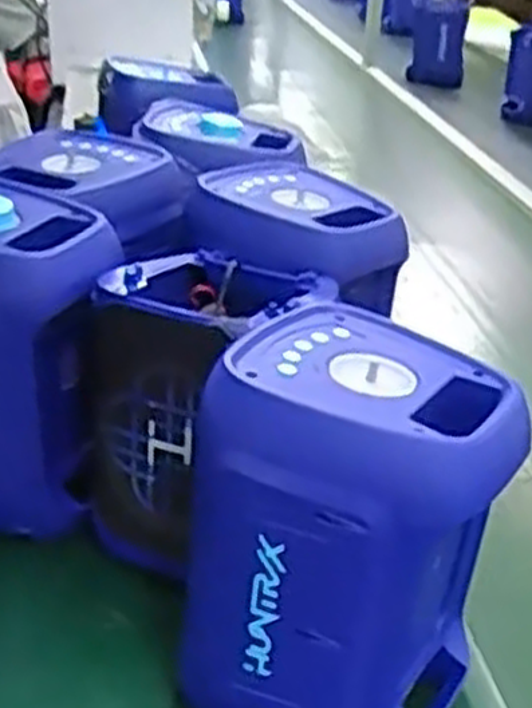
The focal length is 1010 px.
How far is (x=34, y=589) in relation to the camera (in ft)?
2.581

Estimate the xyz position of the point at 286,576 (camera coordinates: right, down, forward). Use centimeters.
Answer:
(1.1, 12.6, 56.4)

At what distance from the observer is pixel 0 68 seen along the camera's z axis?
1.261 metres

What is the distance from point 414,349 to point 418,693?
22.8 centimetres

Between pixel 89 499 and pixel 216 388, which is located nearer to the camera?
pixel 216 388

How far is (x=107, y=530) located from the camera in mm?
840

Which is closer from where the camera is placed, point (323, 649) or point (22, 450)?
point (323, 649)

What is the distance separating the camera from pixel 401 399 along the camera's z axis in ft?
1.904

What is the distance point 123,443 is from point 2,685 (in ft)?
0.645

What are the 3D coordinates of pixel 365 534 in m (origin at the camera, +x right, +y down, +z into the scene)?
(0.054, 0.098, 0.543)

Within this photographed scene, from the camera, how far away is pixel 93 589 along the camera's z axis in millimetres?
782

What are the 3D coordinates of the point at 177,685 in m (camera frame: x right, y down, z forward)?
(-0.062, 0.229, 0.680)

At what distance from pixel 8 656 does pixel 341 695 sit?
258mm

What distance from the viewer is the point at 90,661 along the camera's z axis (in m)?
0.691

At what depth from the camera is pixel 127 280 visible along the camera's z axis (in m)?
0.772

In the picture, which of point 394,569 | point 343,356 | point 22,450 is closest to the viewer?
point 394,569

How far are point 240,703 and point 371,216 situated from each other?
0.466 meters

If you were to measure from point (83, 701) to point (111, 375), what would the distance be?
25.2 centimetres

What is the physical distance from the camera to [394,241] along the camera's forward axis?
3.028 feet

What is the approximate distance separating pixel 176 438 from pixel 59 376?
125 mm

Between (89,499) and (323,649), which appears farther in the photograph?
(89,499)

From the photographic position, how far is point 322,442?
54.0cm

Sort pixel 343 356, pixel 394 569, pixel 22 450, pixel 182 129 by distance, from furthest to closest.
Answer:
pixel 182 129 → pixel 22 450 → pixel 343 356 → pixel 394 569
